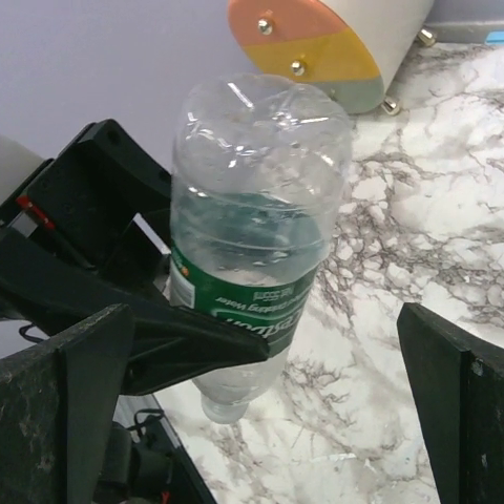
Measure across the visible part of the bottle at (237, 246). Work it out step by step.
Physical size ≈ 6.0 cm
Opposite edges: (171, 231), (318, 266)
Apparent size = sqrt((318 - 171)^2 + (266 - 231)^2) = 151 px
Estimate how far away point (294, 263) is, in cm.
17.4
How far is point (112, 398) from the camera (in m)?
0.130
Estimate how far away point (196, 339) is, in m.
0.199
